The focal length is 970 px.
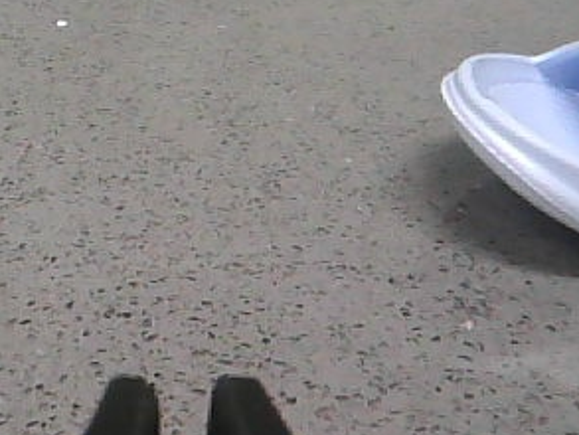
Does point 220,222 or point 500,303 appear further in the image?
point 220,222

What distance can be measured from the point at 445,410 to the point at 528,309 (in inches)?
1.95

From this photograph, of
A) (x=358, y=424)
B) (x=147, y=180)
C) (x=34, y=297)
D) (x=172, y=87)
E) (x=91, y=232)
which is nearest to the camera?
(x=358, y=424)

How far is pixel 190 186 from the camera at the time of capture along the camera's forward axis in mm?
311

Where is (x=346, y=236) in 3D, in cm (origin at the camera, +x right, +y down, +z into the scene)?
(1.7, 0.5, 29.3)

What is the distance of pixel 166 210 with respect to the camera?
0.976 ft

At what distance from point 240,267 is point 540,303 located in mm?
81

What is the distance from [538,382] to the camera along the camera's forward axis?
24.3 centimetres

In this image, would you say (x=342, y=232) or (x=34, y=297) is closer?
(x=34, y=297)

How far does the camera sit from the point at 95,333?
0.243m

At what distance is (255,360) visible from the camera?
0.787ft

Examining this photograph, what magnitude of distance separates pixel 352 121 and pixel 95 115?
0.095m

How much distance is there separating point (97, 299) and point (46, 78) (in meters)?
0.151

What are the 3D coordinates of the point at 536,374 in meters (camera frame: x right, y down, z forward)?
(0.059, 0.038, 0.246)

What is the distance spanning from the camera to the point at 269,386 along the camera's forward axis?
23.3cm

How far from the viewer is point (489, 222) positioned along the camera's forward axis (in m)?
0.305

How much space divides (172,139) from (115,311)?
10.2cm

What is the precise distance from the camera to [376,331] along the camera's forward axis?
0.836ft

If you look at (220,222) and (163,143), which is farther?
(163,143)

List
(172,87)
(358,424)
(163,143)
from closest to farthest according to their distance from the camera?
(358,424)
(163,143)
(172,87)

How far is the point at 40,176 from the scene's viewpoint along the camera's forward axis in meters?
0.309

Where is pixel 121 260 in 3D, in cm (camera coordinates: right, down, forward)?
(-4.7, 1.2, 27.2)

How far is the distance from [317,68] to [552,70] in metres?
0.112
